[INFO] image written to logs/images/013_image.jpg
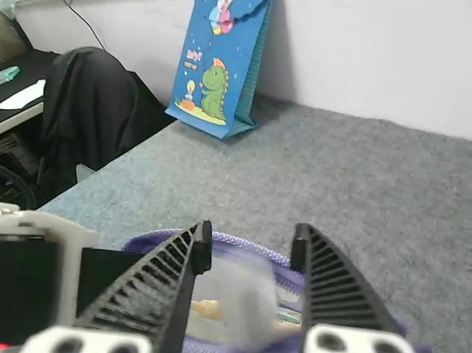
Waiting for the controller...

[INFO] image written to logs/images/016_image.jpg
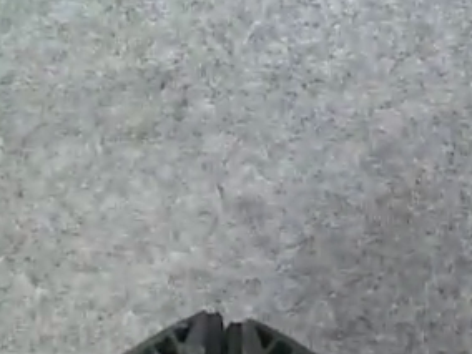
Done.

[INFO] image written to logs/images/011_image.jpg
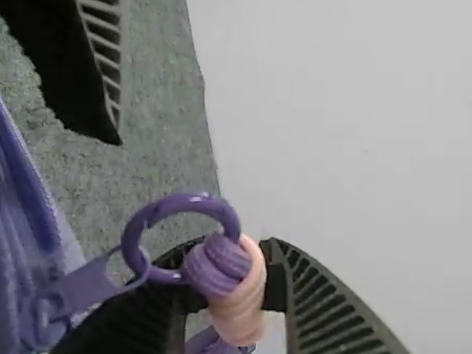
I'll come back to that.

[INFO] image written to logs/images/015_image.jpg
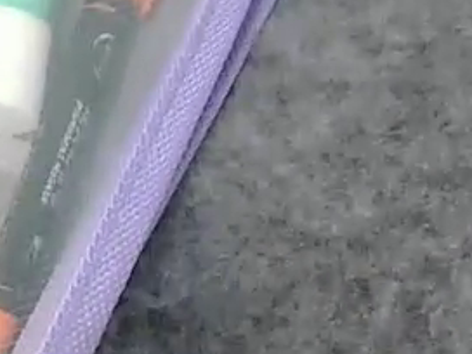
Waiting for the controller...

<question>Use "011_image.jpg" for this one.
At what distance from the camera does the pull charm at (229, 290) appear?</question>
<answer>Around 10.6 cm.</answer>
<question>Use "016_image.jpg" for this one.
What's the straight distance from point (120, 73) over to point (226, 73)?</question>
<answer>Looks like 3.9 cm.</answer>
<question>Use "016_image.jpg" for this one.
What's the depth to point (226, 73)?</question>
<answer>It's 27.3 cm away.</answer>
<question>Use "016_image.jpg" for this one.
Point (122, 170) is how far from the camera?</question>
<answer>It's 26.1 cm away.</answer>
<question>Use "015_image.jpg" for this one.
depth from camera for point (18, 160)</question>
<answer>Roughly 16.7 cm from the viewpoint.</answer>
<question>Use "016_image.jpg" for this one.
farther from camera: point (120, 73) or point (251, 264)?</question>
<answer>That's point (120, 73).</answer>
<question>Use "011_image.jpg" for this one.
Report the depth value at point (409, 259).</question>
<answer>Approximately 44.8 cm.</answer>
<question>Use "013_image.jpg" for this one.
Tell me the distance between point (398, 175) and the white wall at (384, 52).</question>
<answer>My estimate is 16.7 cm.</answer>
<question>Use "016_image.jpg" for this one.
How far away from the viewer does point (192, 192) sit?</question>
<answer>Point (192, 192) sits about 25.4 cm away.</answer>
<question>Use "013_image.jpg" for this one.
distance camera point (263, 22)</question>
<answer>Point (263, 22) sits about 51.0 cm away.</answer>
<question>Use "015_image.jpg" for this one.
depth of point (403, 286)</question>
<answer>The depth is 16.7 cm.</answer>
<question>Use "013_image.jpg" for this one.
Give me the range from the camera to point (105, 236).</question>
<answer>Roughly 50.0 cm.</answer>
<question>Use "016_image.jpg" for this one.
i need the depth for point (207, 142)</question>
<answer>Point (207, 142) sits about 26.2 cm away.</answer>
